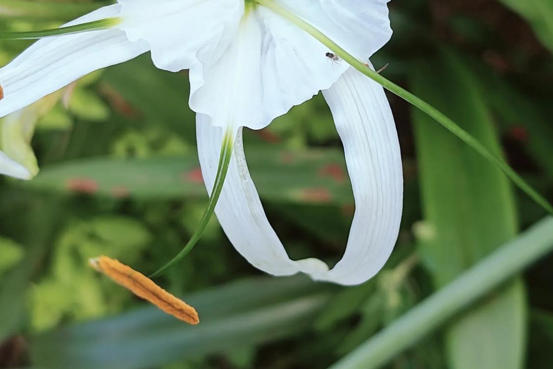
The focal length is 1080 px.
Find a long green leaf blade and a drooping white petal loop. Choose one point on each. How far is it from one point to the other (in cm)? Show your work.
Long green leaf blade: at (467, 240), depth: about 41.4 cm
Drooping white petal loop: at (365, 182), depth: about 23.1 cm
Gap in the image plane: about 6.0 cm
Depth gap = 41.4 - 23.1 = 18.3 cm
Straight-line distance = sqrt(gap in the image plane^2 + depth gap^2) = sqrt(6.0^2 + 18.3^2) = 19.3 cm
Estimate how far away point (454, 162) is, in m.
0.433
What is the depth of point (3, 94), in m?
0.225
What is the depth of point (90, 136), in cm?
55.2
